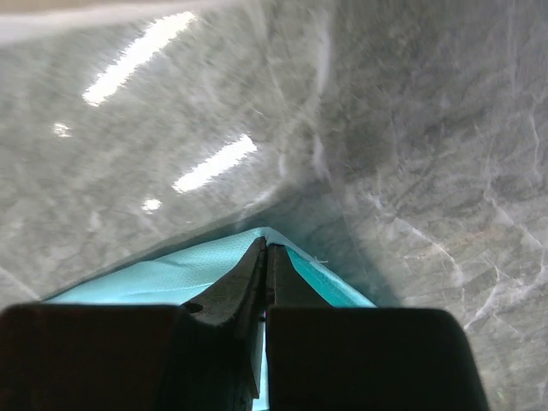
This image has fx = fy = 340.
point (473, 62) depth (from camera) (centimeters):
11.0
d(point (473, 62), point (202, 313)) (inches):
4.5
